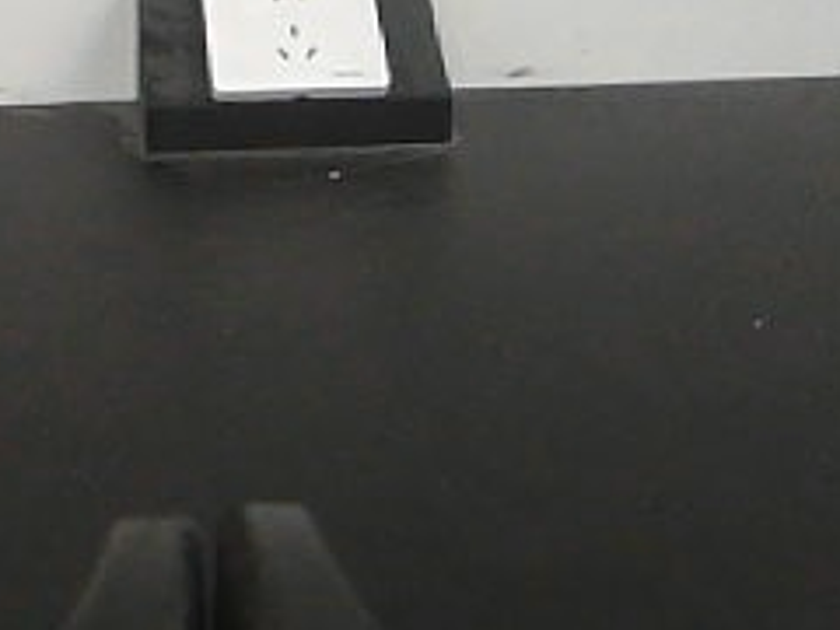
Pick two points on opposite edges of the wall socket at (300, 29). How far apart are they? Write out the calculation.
Real span: about 8.3 cm
Opposite edges: (209, 32), (380, 27)
Apparent span = sqrt((380 - 209)^2 + (32 - 27)^2) = 171 px
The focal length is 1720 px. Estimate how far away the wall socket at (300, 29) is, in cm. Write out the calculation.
Distance from the camera = focal length * real span / apparent span = 1720 * 8.3 / 171 = 83.5 cm
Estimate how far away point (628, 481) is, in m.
0.518
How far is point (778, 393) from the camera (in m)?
0.574
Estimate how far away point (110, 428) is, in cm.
55.2
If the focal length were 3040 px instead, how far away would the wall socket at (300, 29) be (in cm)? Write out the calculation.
Distance from the camera = focal length * real span / apparent span = 3040 * 8.3 / 171 = 147.6 cm
